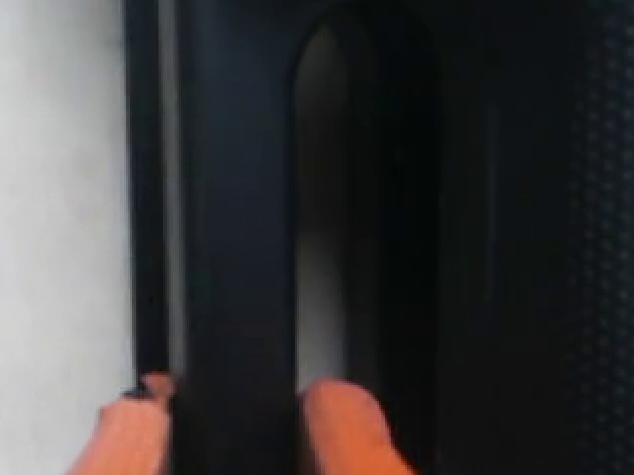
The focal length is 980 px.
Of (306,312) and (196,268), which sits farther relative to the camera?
(306,312)

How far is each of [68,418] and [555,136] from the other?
0.300 feet

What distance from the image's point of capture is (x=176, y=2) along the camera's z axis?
0.098 metres

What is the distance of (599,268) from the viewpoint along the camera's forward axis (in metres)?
0.114

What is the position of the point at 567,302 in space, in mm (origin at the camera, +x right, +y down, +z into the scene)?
(28, 7, 116)

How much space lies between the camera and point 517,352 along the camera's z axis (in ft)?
0.392

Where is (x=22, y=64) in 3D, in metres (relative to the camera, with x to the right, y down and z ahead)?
(-0.045, -0.027, 0.148)

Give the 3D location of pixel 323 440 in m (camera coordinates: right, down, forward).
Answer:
(0.001, 0.021, 0.101)

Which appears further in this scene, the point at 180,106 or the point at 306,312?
the point at 306,312

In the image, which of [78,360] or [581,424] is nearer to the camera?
[581,424]

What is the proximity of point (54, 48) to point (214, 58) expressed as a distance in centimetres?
6.0

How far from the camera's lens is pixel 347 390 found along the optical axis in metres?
0.116

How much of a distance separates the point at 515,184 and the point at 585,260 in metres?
0.011

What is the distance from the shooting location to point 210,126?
0.326ft

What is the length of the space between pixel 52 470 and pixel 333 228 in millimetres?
61

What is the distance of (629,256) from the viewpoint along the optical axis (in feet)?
0.375

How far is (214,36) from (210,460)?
4.5cm

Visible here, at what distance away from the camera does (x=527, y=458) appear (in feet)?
0.399

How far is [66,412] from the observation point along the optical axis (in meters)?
0.159

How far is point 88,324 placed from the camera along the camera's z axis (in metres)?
0.157
